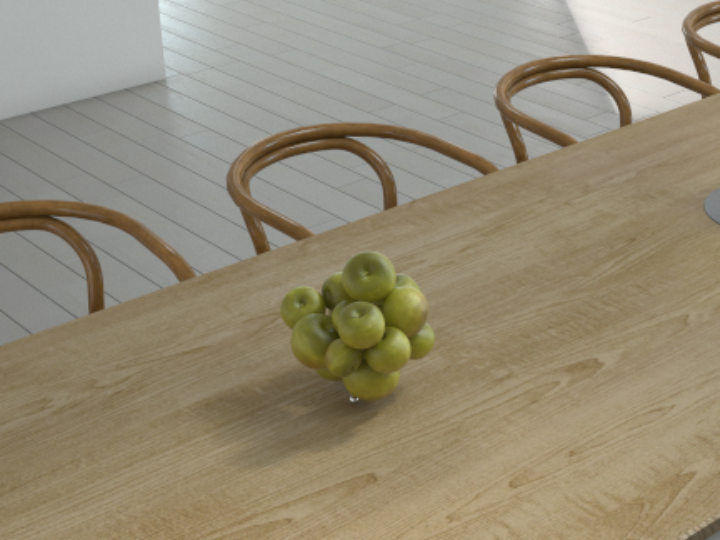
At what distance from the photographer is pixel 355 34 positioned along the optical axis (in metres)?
6.40

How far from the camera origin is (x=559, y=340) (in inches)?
86.9

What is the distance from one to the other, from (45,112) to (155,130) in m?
0.50

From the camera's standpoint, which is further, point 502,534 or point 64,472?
point 64,472

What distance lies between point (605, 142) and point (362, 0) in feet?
13.4

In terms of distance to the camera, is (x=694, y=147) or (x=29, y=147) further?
(x=29, y=147)

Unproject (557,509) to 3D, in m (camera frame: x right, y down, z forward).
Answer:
(0.24, 0.29, 1.83)

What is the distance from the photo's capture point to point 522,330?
2243 millimetres

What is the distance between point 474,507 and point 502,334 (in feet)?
1.47

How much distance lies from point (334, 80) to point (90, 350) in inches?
145

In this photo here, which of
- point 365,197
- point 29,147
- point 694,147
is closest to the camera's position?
point 694,147

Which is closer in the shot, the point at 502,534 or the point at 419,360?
the point at 502,534

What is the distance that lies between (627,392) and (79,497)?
75 cm

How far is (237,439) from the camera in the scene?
2016 millimetres

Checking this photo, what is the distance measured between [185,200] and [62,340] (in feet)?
8.34

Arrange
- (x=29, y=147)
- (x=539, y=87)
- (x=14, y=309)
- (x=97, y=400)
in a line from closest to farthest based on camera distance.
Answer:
(x=97, y=400) < (x=14, y=309) < (x=29, y=147) < (x=539, y=87)

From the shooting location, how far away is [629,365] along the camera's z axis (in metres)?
2.13

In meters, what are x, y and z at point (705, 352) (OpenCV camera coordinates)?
(0.51, 0.12, 2.15)

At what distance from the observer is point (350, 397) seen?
2077 millimetres

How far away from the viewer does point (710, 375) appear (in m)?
2.09

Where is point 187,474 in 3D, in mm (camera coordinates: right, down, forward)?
(-218, 260, 1949)

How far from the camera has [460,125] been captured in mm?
5325

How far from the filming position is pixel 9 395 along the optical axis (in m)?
2.15
